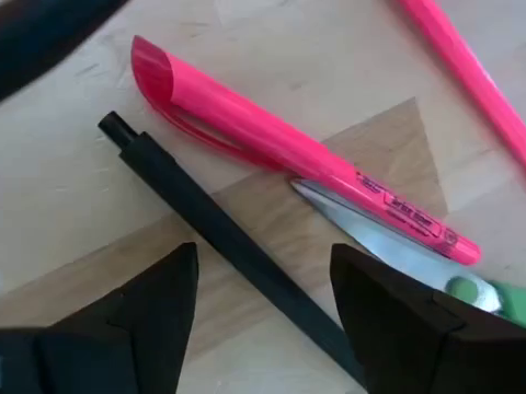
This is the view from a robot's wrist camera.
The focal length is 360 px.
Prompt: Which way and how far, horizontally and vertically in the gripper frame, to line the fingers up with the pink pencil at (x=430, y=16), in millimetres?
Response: 53 to the right, then 72 up

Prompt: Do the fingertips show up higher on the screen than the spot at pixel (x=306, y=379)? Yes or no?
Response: Yes

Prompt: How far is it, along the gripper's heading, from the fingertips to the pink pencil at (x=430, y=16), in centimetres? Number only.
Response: 2.9

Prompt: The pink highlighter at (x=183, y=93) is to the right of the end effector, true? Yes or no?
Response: No

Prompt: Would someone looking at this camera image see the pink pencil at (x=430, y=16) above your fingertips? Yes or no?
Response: Yes

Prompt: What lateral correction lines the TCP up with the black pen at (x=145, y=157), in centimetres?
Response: 3.4 to the left

